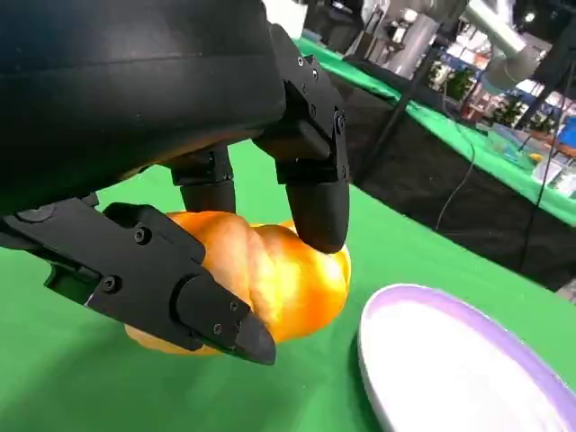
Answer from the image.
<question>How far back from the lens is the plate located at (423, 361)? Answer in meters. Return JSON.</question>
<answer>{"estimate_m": 0.275}</answer>
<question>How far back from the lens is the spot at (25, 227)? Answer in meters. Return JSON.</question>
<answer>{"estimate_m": 0.066}</answer>
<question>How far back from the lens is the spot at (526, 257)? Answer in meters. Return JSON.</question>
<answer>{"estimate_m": 0.920}</answer>
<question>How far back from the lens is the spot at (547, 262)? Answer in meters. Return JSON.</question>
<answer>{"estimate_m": 0.905}</answer>
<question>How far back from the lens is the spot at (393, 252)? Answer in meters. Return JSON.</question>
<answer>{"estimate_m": 0.418}</answer>
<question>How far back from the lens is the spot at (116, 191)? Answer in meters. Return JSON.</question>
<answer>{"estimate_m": 0.299}</answer>
